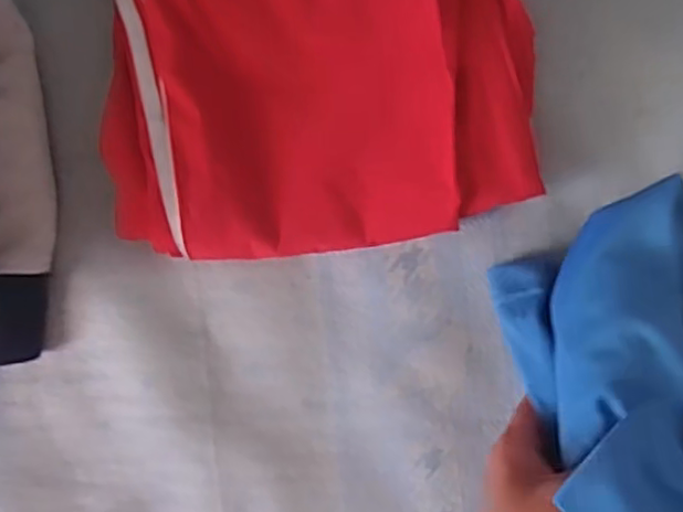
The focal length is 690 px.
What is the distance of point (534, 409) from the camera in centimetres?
38.6

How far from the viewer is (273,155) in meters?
0.417

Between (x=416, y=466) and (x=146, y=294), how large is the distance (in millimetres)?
209

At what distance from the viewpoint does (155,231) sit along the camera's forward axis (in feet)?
1.368

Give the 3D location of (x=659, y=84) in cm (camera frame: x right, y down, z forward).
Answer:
(20.7, -11.2, 43.5)

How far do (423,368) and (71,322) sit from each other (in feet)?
0.767

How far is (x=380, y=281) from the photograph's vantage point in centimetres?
45.0

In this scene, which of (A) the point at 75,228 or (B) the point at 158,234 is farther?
(A) the point at 75,228

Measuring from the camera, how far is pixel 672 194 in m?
0.387

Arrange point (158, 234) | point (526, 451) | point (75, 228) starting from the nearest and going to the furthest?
point (526, 451), point (158, 234), point (75, 228)

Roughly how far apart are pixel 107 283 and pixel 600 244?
0.310 metres

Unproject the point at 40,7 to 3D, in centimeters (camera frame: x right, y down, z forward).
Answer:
(-19.4, -16.1, 44.5)

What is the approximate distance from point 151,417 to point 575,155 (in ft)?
1.069

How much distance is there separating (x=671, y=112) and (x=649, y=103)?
0.049ft

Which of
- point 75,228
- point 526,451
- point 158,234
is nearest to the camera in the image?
point 526,451

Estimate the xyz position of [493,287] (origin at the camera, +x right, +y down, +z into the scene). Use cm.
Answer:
(9.4, 1.9, 42.7)

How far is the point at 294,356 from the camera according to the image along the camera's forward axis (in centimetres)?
46.3

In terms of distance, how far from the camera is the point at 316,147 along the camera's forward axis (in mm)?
419

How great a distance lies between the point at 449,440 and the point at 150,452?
0.196m

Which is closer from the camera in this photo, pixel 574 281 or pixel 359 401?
pixel 574 281

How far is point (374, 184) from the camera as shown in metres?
0.416

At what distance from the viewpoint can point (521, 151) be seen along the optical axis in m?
0.408

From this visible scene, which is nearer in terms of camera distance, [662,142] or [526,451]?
[526,451]
